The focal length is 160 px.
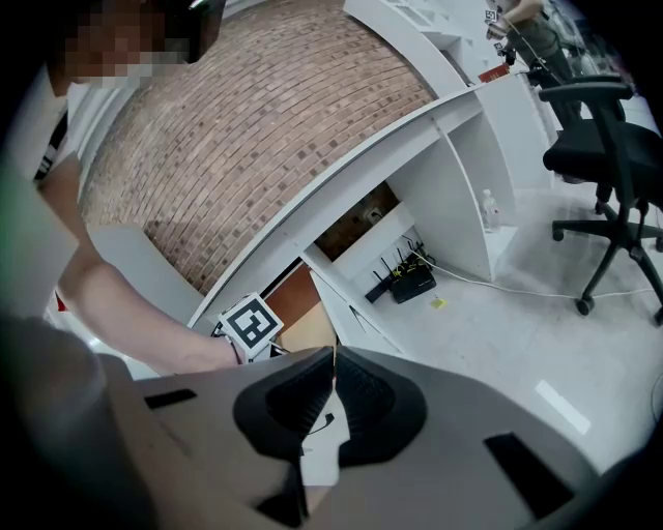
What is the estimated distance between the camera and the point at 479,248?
0.498 m

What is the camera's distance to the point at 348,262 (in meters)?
0.822

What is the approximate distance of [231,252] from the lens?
803 millimetres

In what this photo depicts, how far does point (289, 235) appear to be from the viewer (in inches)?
13.28

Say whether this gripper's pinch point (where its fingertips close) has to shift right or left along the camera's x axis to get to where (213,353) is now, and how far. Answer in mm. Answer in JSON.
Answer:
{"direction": "left", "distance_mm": 161}

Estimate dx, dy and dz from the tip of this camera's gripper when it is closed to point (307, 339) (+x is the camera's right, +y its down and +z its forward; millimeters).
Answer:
(-67, 141, 288)

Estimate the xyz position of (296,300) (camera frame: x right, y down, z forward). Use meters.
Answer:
(-0.105, 0.093, 0.419)

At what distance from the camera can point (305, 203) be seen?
322mm

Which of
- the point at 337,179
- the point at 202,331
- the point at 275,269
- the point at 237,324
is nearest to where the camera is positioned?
the point at 237,324

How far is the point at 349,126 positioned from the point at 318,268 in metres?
0.897

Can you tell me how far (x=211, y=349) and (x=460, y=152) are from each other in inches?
40.27

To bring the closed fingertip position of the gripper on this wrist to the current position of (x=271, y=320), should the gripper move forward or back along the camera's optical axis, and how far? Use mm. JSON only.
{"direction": "forward", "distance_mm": 106}

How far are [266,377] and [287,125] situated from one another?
1043mm

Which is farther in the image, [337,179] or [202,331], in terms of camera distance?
[202,331]

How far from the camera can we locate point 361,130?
73.9 cm

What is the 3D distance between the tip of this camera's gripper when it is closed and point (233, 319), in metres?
0.156

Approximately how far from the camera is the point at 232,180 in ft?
2.269

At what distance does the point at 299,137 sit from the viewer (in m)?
0.694

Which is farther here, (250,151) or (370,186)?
(250,151)

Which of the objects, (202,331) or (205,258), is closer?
(202,331)

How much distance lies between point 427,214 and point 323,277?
2.034ft

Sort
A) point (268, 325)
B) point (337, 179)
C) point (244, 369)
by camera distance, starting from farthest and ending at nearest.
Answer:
point (337, 179) → point (268, 325) → point (244, 369)

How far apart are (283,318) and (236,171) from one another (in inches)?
31.70

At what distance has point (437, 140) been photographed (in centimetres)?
33.2

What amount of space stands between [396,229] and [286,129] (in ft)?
2.688

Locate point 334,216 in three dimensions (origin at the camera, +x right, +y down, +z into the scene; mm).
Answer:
(-1, -114, 344)

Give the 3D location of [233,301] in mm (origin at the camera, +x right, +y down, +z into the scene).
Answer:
(-253, 87, 346)
